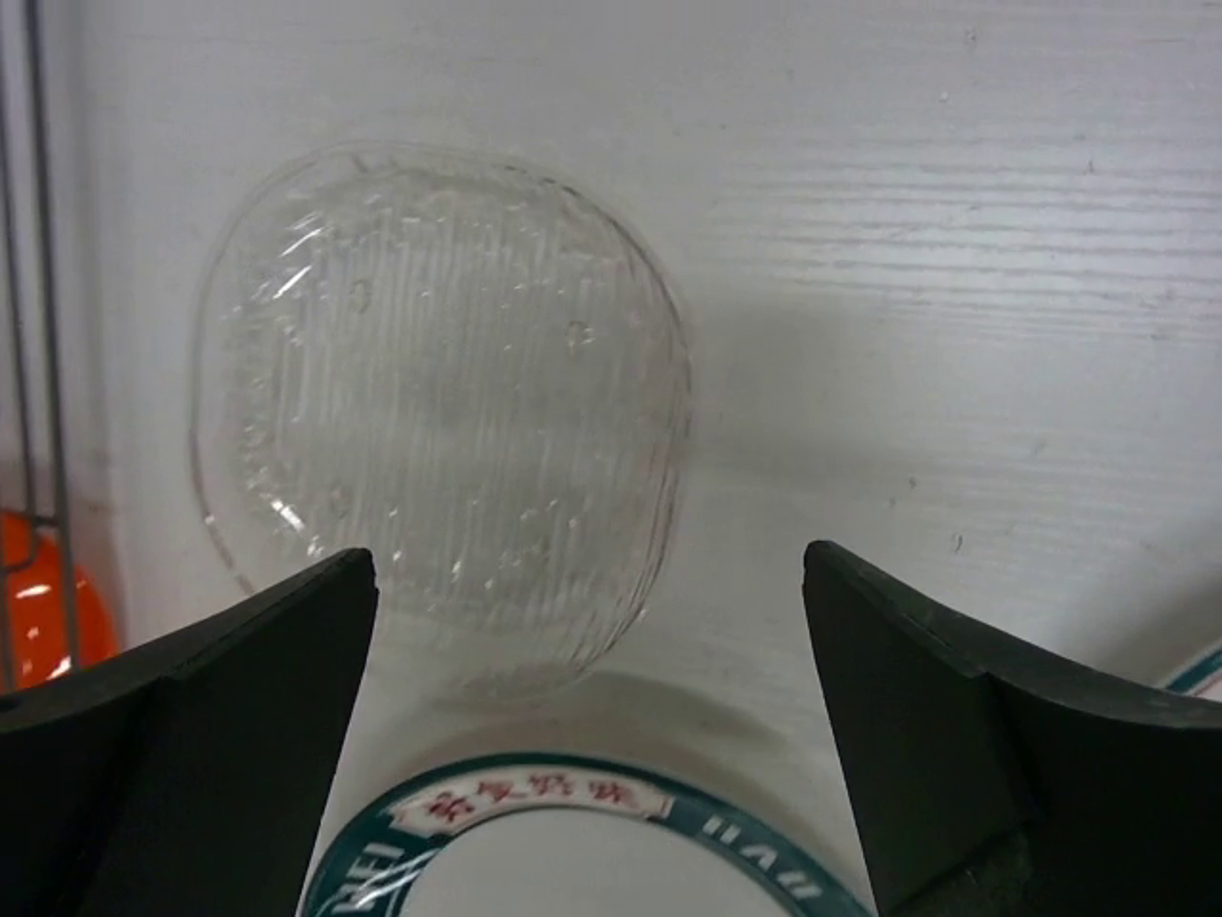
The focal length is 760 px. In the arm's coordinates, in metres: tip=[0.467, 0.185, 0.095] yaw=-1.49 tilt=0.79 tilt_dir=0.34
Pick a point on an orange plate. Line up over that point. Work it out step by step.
Orange plate: pixel (35, 587)
Spot straight below the gripper: (650, 509)
Gap right in the image: about -0.190 m
Gap up in the image: about -0.027 m
Image right, in the arm's axes = (cos(yaw), sin(yaw)) = (cos(-1.49), sin(-1.49)) = (0.081, -0.997)
Image up, in the arm's axes = (-sin(yaw), cos(yaw)) = (0.997, 0.081)
Move = gap right * image right + gap up * image up = -0.190 * (0.081, -0.997) + (-0.027) * (0.997, 0.081) = (-0.042, 0.187) m
New position = tip + move = (0.467, 0.185) + (-0.042, 0.187) = (0.425, 0.372) m
Length of the move = sqrt((-0.042)^2 + 0.187^2) = 0.192 m
Lined up already (within 0.02 m)? 0.192 >= 0.02, so no
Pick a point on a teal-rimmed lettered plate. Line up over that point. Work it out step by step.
Teal-rimmed lettered plate: pixel (527, 831)
Spot straight below the gripper: (650, 509)
Gap right in the image: about -0.039 m
Gap up in the image: about -0.102 m
Image right, in the arm's axes = (cos(yaw), sin(yaw)) = (cos(-1.49), sin(-1.49)) = (0.081, -0.997)
Image up, in the arm's axes = (-sin(yaw), cos(yaw)) = (0.997, 0.081)
Move = gap right * image right + gap up * image up = -0.039 * (0.081, -0.997) + (-0.102) * (0.997, 0.081) = (-0.105, 0.031) m
New position = tip + move = (0.467, 0.185) + (-0.105, 0.031) = (0.362, 0.216) m
Length of the move = sqrt((-0.105)^2 + 0.031^2) = 0.109 m
Lined up already (within 0.02 m)? 0.109 >= 0.02, so no
